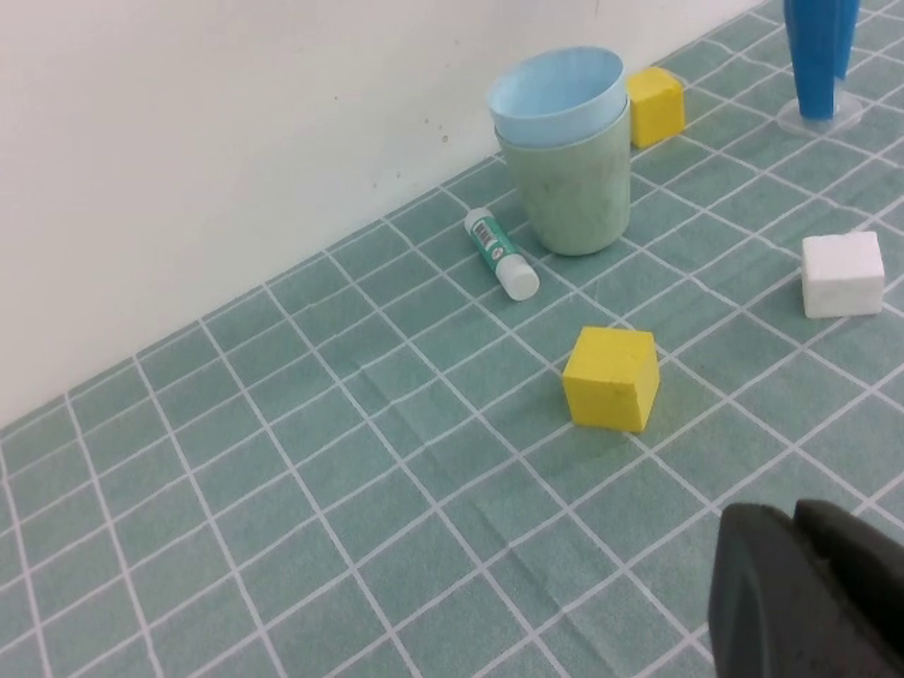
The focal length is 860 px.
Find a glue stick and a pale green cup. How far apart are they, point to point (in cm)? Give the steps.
Glue stick: pixel (519, 278), depth: about 49.8 cm
Pale green cup: pixel (575, 184), depth: about 48.0 cm
Difference across the image: about 5.9 cm
Depth difference = 49.8 - 48.0 = 1.8 cm
Straight-line distance = sqrt(difference across the image^2 + depth difference^2) = sqrt(5.9^2 + 1.8^2) = 6.2 cm
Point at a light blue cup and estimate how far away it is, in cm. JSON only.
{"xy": [560, 98], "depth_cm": 49.7}
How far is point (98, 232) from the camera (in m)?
0.520
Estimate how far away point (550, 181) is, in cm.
48.2
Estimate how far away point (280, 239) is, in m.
0.584
